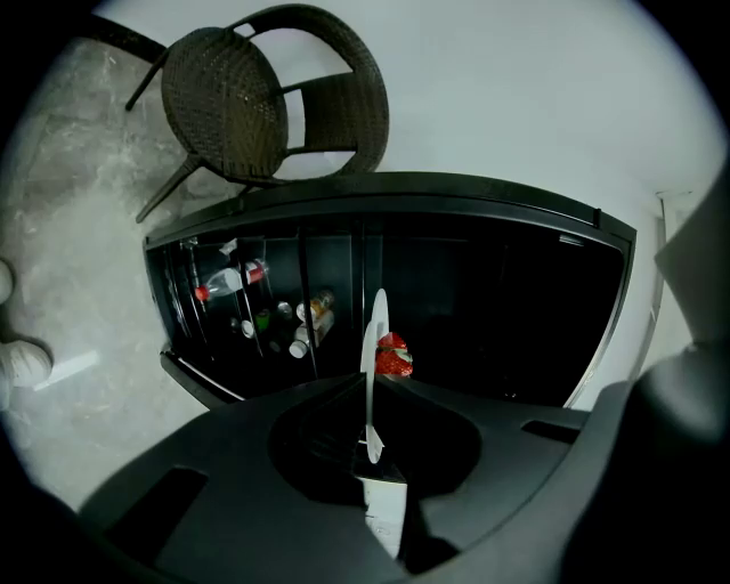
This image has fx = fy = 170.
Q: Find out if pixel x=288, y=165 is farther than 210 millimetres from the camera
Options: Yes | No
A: Yes
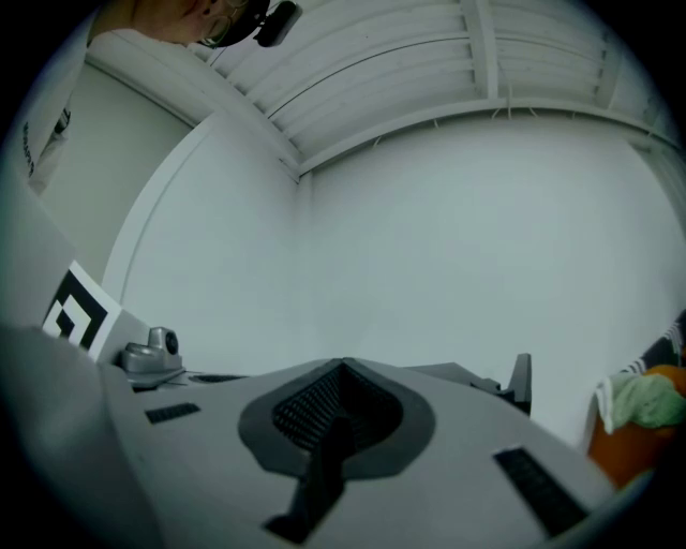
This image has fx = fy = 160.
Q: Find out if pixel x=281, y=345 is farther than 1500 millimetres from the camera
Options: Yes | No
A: No
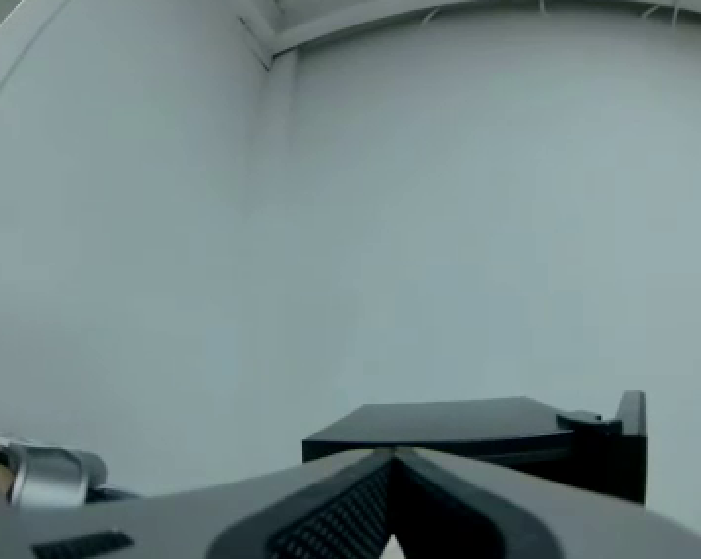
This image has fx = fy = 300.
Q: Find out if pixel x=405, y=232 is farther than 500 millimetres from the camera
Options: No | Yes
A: Yes
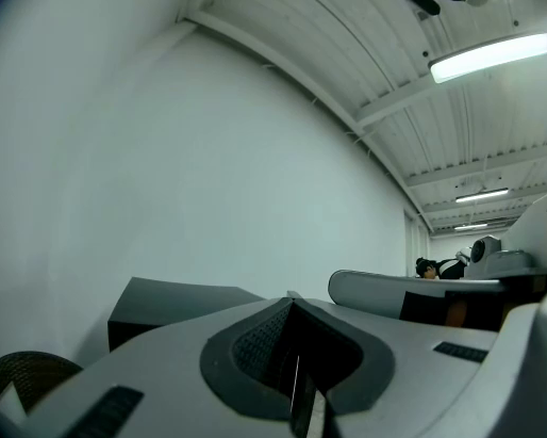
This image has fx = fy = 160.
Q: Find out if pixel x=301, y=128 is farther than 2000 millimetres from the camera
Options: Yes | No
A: No
